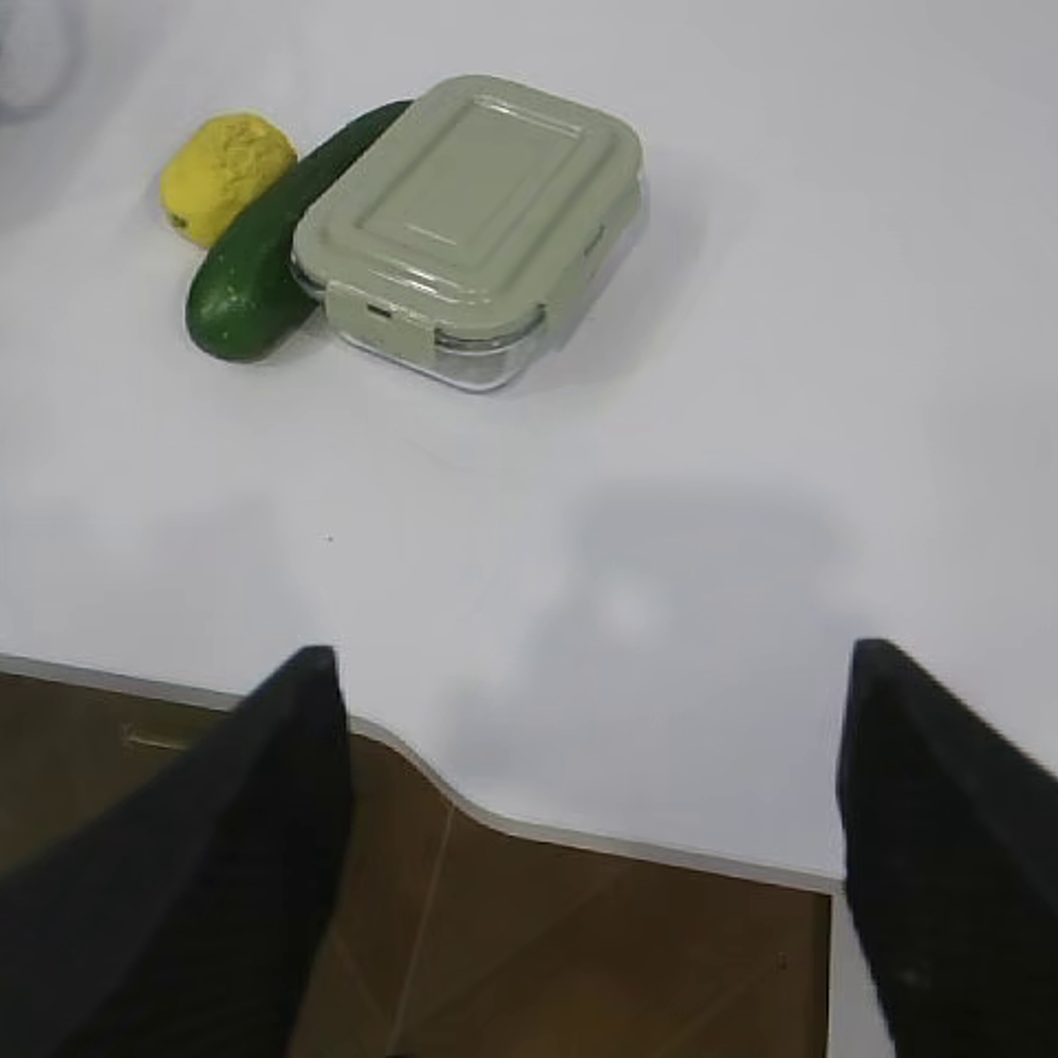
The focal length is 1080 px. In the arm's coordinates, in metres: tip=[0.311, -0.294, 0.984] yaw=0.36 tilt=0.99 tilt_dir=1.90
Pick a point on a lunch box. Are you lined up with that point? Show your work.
Lunch box: at (470, 219)
Going straight down, the gripper lands at: (552, 998)
Gap right in the picture ≈ -0.032 m
Gap up in the picture ≈ 0.263 m
Picture right, in the arm's axes = (cos(yaw), sin(yaw)) = (cos(0.36), sin(0.36)) = (0.936, 0.352)
Picture up, in the arm's axes = (-sin(yaw), cos(yaw)) = (-0.352, 0.936)
Move = gap right * picture right + gap up * picture up = -0.032 * (0.936, 0.352) + 0.263 * (-0.352, 0.936) = (-0.123, 0.235) m
Goal = tip + move = (0.311, -0.294) + (-0.123, 0.235) = (0.188, -0.059) m
Length of the move = sqrt((-0.123)^2 + 0.235^2) = 0.265 m
Lined up (within 0.02 m)? 0.265 >= 0.02, so no
